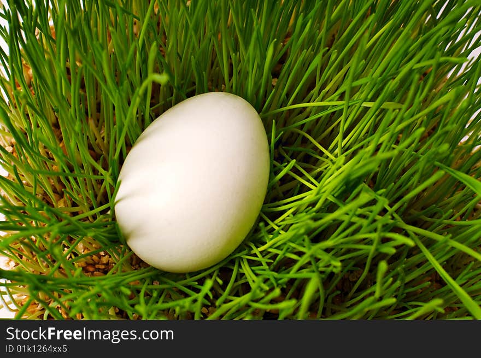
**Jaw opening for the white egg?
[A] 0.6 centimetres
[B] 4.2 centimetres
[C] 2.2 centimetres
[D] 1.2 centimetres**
B

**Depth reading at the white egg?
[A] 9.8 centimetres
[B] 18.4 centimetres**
B

